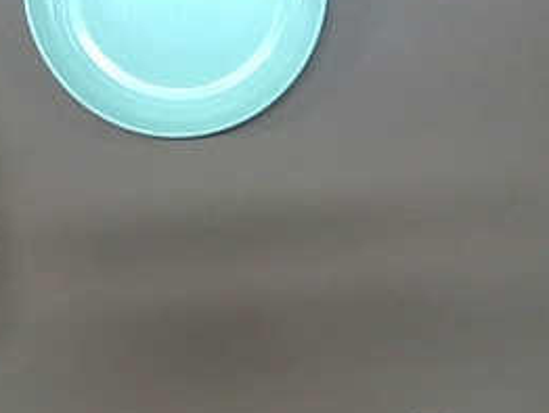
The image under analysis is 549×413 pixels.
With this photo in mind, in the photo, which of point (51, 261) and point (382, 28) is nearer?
point (382, 28)

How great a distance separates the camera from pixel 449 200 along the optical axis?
56.8cm

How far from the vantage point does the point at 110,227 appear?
22.51 inches

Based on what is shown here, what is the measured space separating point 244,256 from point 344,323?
0.086 metres

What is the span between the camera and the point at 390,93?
0.552 m

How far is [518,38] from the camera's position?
54.4 centimetres

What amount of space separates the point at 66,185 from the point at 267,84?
159 mm

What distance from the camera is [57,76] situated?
52.5 centimetres

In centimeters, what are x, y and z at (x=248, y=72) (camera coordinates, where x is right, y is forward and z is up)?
(-1.8, 53.9, 9.0)

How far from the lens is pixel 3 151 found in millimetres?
559

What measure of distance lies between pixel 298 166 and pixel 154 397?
0.654 feet

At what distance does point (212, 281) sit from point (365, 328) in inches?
4.44

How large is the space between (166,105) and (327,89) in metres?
0.110

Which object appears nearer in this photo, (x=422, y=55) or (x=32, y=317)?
(x=422, y=55)

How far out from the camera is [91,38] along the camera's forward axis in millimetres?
533

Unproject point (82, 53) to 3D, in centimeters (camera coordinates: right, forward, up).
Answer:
(-12.9, 53.2, 10.3)

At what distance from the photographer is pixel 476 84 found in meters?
0.551

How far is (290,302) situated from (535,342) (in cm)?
17.4

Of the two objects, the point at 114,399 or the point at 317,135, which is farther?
the point at 114,399

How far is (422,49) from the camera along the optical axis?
0.545 m

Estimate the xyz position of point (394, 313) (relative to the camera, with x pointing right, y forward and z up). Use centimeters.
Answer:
(8.4, 58.7, -7.4)
